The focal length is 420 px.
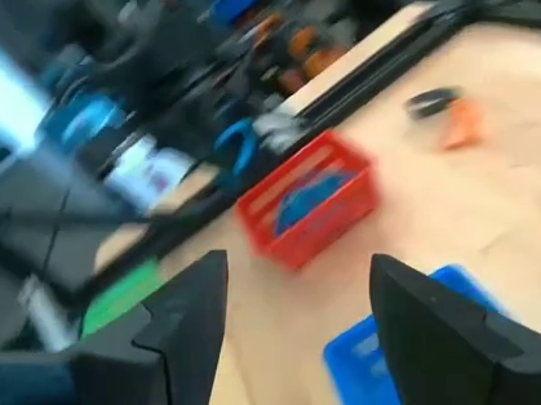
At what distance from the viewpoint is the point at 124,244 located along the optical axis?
28.86 inches

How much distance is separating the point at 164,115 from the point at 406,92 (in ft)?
1.204

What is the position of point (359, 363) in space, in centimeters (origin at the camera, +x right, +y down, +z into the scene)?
(6.5, 11.8, 31.0)

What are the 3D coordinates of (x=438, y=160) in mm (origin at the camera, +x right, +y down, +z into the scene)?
(179, -45, 450)

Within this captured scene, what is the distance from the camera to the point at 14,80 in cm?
377.5

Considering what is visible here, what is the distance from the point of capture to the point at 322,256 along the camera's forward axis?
0.453 m

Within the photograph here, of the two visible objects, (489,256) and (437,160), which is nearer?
(489,256)

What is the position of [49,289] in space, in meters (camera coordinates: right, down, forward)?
(-0.324, 0.128, 0.606)

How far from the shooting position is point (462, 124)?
1.508 ft

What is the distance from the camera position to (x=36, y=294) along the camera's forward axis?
586 millimetres

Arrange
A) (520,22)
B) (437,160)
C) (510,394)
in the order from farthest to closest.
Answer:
(520,22) > (437,160) > (510,394)

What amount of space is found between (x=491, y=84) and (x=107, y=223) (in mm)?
520

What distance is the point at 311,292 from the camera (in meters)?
0.427

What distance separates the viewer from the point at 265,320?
43.7 cm

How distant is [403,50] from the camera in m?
0.612

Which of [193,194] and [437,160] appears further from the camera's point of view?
[193,194]

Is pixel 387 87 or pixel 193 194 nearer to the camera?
pixel 387 87

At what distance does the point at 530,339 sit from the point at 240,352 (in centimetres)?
39.0

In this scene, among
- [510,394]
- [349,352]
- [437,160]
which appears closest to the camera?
[510,394]

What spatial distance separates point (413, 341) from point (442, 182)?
37.7 centimetres

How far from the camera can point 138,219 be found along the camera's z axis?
1.956 feet

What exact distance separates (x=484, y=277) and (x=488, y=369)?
0.309m

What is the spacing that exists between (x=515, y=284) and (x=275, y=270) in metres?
0.242
